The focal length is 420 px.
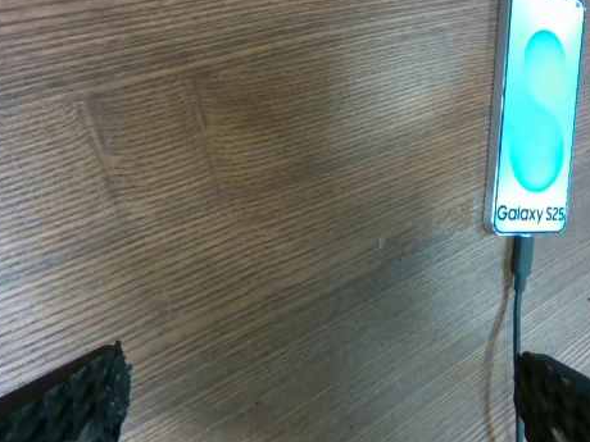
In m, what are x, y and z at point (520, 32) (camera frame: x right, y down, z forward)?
(0.123, -0.103, 0.217)

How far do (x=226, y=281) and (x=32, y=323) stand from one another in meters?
0.065

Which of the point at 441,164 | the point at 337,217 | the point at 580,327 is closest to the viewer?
the point at 337,217

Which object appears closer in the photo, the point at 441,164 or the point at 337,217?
the point at 337,217

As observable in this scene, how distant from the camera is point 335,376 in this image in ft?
0.639

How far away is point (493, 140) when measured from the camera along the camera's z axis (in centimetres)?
22.3

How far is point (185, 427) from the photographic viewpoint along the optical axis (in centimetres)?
16.6

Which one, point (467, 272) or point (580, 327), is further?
point (580, 327)

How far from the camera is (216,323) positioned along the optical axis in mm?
168

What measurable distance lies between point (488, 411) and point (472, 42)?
21.7 centimetres

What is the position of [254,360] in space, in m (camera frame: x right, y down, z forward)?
(-0.017, 0.059, 0.176)

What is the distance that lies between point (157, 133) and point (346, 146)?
0.080m

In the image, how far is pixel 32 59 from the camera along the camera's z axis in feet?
0.446

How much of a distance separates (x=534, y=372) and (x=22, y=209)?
15.3 cm

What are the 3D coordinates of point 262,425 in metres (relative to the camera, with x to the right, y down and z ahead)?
(-0.014, 0.089, 0.181)

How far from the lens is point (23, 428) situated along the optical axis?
6.7 centimetres

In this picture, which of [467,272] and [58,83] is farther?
[467,272]

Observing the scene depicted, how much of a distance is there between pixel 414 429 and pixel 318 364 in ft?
0.259

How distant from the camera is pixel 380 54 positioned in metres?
0.189

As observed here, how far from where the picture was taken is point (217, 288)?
0.547 ft

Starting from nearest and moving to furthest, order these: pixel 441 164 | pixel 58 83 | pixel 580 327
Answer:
pixel 58 83 < pixel 441 164 < pixel 580 327

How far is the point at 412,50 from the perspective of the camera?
19.7cm
